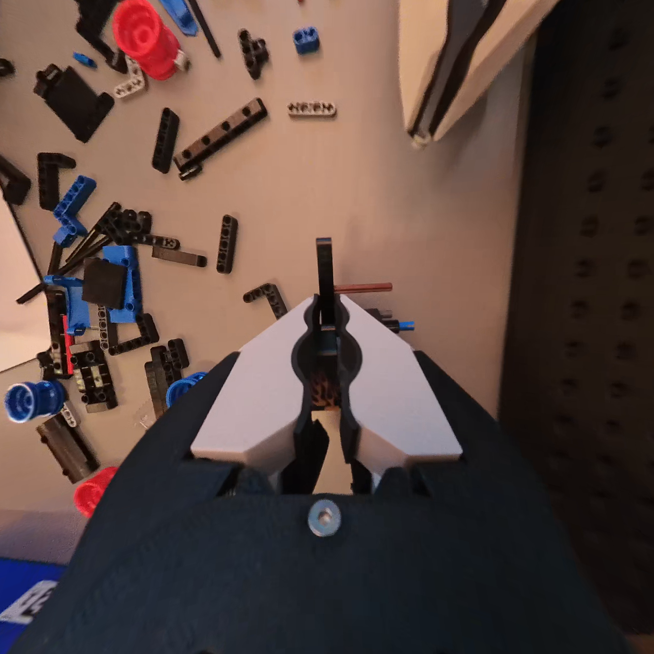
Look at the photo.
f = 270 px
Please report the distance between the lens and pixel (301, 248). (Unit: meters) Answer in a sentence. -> It's about 0.187 metres away.
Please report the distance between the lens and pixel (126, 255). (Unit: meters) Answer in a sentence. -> It's about 0.197 metres away.
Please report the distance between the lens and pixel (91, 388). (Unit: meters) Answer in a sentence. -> It's about 0.221 metres away.
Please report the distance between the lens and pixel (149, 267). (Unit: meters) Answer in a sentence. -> It's about 0.205 metres away.
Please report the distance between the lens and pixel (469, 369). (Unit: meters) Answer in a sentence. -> It's about 0.180 metres away.
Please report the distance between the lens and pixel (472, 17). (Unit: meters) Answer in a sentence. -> It's about 0.156 metres away.
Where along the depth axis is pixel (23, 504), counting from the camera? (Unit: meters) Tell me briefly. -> Close to 0.250 metres.
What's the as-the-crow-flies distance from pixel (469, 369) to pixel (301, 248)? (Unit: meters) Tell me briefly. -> 0.137 metres or so.
